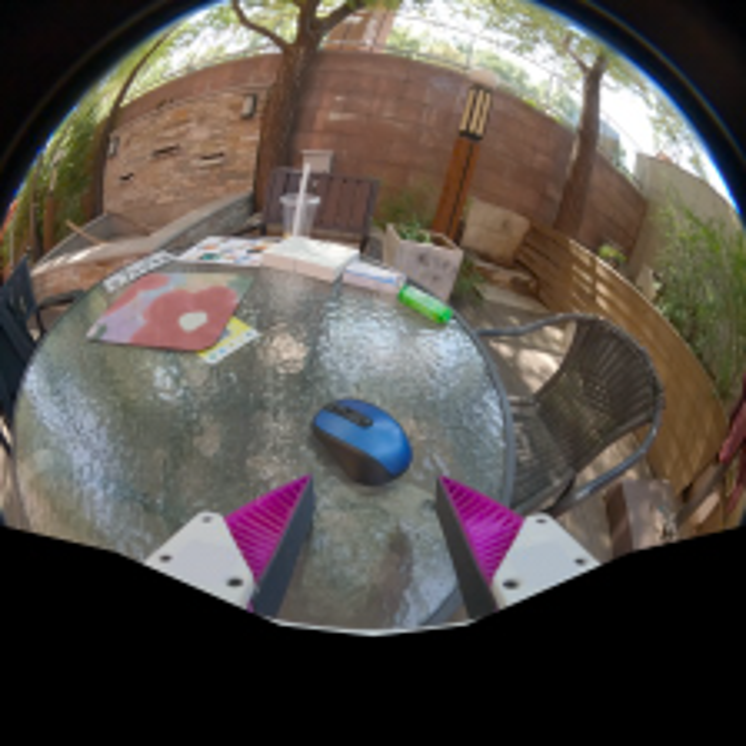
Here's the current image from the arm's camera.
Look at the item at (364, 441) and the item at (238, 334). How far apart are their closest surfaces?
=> Approx. 142mm
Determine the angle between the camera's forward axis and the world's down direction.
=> Approx. 49°
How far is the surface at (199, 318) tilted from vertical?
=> Approx. 90°
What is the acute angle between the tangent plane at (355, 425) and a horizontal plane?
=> Approx. 15°
